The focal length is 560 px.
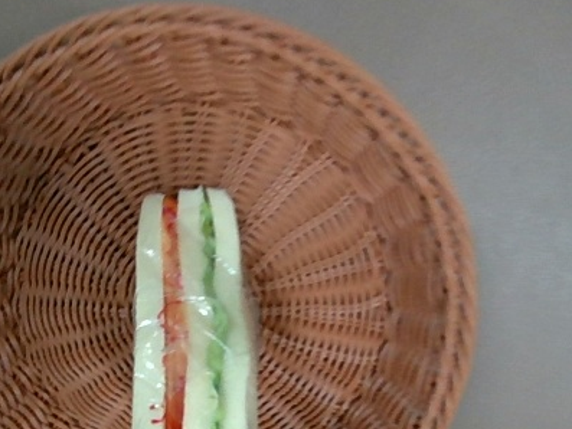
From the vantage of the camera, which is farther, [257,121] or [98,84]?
[257,121]

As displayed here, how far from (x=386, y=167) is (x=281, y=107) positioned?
64 mm

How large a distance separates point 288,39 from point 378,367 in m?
0.181

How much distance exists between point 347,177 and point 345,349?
3.78 inches

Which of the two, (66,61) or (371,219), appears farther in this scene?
(371,219)

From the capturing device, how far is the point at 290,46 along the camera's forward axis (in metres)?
0.259

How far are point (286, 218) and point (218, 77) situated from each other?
8.1 centimetres

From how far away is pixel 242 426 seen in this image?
212 millimetres

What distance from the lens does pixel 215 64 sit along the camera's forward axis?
279mm

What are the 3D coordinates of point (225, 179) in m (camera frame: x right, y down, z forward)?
(-0.033, -0.019, 0.308)

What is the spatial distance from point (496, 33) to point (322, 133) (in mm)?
107

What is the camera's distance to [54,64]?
267 millimetres

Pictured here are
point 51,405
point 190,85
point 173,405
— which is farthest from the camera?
point 51,405

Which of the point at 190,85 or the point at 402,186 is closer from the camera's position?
the point at 402,186

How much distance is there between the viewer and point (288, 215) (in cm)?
30.7

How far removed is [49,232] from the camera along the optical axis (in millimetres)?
316

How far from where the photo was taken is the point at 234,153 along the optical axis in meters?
0.307

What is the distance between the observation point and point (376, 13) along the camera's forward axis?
0.307m

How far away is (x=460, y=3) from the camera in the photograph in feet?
0.997

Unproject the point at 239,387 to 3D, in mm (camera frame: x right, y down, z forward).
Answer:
(-19, 71, 222)

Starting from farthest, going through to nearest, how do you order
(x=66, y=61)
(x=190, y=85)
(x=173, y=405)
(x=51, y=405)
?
1. (x=51, y=405)
2. (x=190, y=85)
3. (x=66, y=61)
4. (x=173, y=405)

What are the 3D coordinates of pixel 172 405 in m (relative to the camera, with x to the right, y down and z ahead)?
(-0.044, 0.074, 0.212)

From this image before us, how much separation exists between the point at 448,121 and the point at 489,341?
128 millimetres
